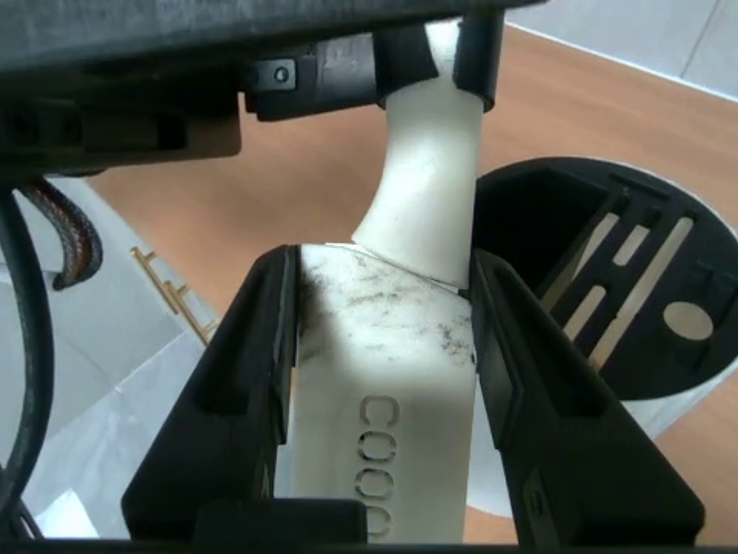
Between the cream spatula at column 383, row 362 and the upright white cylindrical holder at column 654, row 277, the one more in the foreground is the cream spatula.
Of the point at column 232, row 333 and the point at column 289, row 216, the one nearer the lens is the point at column 232, row 333.
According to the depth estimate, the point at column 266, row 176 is 0.613 meters from the camera.
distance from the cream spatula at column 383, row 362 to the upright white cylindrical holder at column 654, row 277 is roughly 0.178 meters
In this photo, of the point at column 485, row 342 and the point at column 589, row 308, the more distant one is the point at column 589, row 308.
